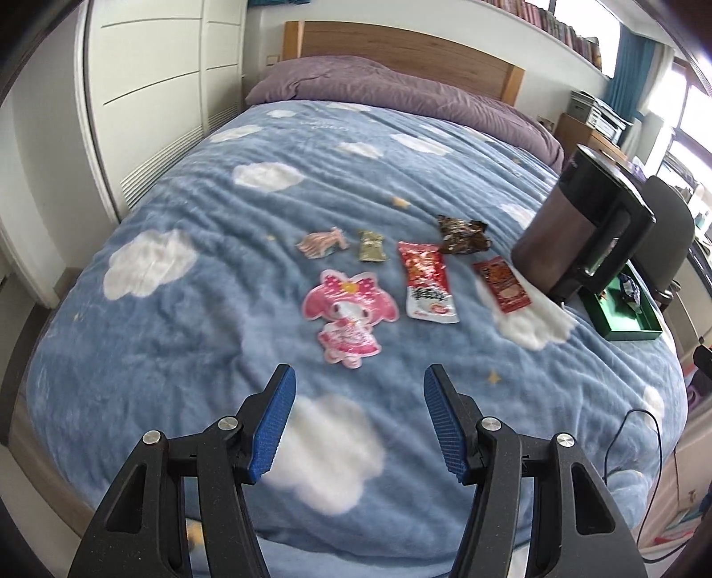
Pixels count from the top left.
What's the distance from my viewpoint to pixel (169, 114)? Around 28.6 inches
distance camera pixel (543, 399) Around 9.9 inches
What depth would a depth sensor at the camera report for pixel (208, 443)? Around 2.5 inches
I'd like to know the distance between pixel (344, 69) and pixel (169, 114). Around 33.9 inches
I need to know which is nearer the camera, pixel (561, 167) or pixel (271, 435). Pixel (271, 435)
